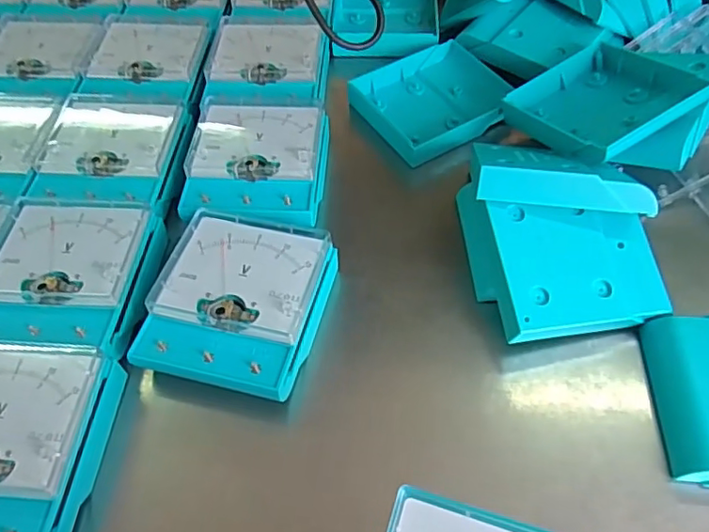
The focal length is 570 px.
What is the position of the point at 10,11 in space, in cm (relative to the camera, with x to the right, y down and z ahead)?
(-33.3, -24.7, 55.2)

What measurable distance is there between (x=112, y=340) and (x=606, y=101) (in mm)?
405

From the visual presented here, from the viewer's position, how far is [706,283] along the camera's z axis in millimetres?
400

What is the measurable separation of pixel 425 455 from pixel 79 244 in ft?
0.883

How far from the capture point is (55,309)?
1.205 ft

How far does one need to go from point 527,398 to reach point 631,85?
0.888ft

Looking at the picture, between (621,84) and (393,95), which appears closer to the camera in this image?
(621,84)

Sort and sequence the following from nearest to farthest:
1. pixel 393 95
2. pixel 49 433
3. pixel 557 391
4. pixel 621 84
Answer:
pixel 49 433
pixel 557 391
pixel 621 84
pixel 393 95

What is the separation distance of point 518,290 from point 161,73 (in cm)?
35.9

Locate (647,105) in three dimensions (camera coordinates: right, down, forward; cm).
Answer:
(22.1, -12.1, 43.1)

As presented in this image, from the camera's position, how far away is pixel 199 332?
1.152 feet

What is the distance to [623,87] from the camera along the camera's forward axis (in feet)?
1.490

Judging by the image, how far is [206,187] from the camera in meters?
0.421

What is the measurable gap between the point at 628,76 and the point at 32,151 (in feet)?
1.548

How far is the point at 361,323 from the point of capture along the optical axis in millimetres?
384

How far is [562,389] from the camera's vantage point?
1.164 feet

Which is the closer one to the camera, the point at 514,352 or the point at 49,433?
the point at 49,433

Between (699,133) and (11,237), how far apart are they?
1.620 feet

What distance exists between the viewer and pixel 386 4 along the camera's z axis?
0.595 m

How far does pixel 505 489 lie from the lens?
32.7cm

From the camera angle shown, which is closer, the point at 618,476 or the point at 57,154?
the point at 618,476

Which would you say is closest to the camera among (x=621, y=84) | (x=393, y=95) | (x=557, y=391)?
(x=557, y=391)

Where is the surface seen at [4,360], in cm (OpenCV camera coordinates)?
(-20.8, 5.6, 33.9)
